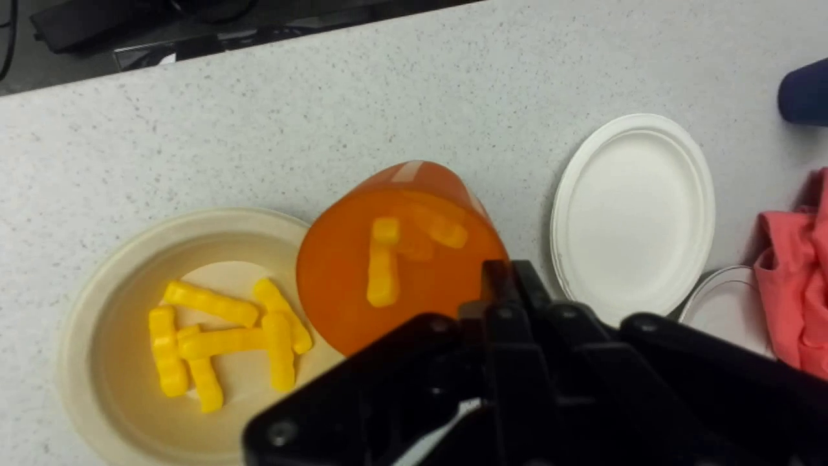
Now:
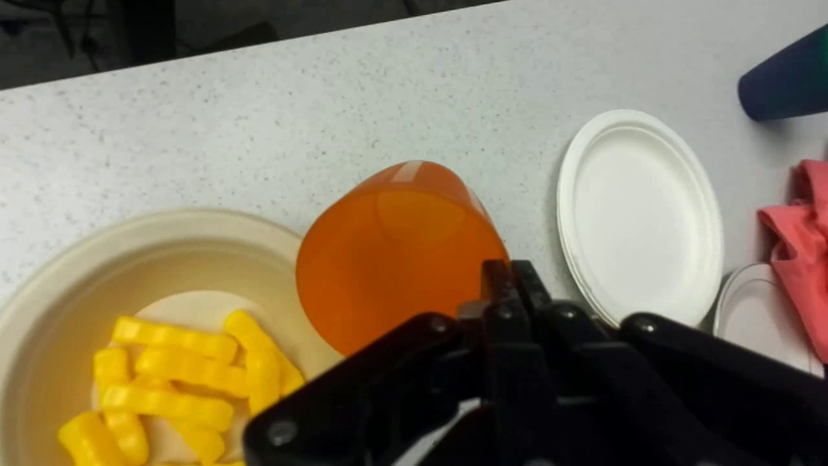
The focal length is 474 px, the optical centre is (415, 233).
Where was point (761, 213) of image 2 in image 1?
[761, 217]
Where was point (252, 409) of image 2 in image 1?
[267, 358]
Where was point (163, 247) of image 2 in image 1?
[204, 241]
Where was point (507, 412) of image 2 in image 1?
on the gripper
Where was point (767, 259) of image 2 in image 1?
[751, 263]
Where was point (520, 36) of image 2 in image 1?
[554, 28]
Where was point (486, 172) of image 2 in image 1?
[493, 168]
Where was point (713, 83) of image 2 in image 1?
[752, 81]
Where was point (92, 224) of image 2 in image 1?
[147, 202]
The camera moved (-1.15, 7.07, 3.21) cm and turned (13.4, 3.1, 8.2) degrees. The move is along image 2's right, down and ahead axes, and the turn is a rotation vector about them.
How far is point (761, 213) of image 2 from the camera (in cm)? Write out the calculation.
In image 1: (761, 217)
Lens distortion: small
With the camera's turn undone = (761, 217) rotated by (-13.4, -3.1, -8.2) degrees = (728, 281)
Parallax in y = 281 - 213 = 68 px
Pixels from centre = 281 - 233 = 48 px
Depth = (focal length × move down - pixels from centre × move ahead) / parallax = (474 × 7.07 - 48 × 3.21) / 68 = (3351.18 - 154.08) / 68 = 3197.1 / 68 = 47.0 cm
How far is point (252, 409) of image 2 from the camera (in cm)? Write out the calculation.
In image 1: (267, 358)
Lens distortion: small
With the camera's turn undone = (267, 358) rotated by (-13.4, -3.1, -8.2) degrees = (252, 516)
Parallax in y = 516 - 409 = 107 px
Pixels from centre = 516 - 233 = 283 px
Depth = (focal length × move down - pixels from centre × move ahead) / parallax = (474 × 7.07 - 283 × 3.21) / 107 = (3351.18 - 908.43) / 107 = 2442.75 / 107 = 22.8 cm
